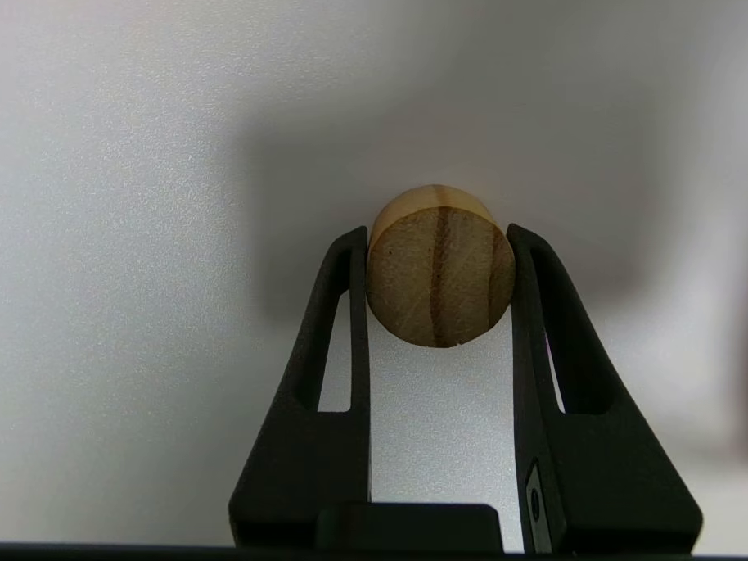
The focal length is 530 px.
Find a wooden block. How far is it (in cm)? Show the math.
Location: (440, 276)
Edges: (367, 258), (514, 274)
Size in pixels = sqrt((514 - 367)**2 + (274 - 258)**2) = 148 px
Physical size ~ 2.9 cm
Distance = focal length * physical size / size in pixels = 530 * 2.9 / 148 = 10.4 cm
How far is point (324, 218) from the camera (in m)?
0.13
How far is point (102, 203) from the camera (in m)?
0.12
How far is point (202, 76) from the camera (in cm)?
11.7
